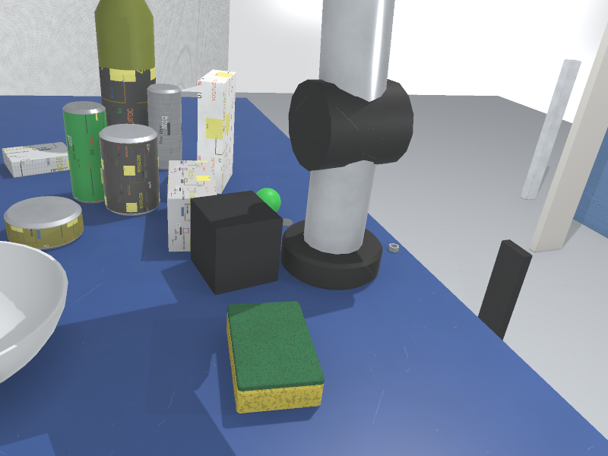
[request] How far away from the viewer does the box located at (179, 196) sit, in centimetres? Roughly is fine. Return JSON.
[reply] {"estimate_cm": 60}
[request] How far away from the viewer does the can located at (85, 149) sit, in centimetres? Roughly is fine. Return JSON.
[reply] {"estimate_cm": 68}
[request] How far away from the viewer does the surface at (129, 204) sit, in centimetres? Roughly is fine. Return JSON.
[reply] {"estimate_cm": 69}
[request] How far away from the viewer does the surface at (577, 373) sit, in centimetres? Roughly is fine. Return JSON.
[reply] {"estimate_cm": 179}
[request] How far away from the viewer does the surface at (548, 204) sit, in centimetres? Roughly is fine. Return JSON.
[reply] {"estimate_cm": 248}
